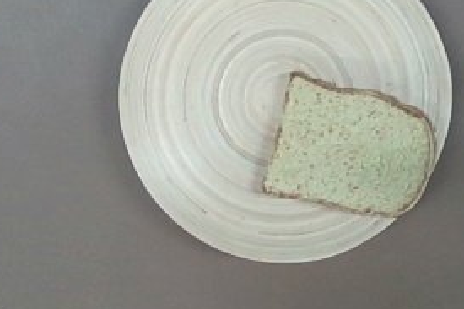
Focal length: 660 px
> The plate at [269, 5] is fixed in place; which horizontal direction should the slice be shifted to reach it?
left
> Is the slice less broad than 30 centimetres?
Yes
> Tell me if the slice is up or down from the plate at [269, 5] in this photo.
down
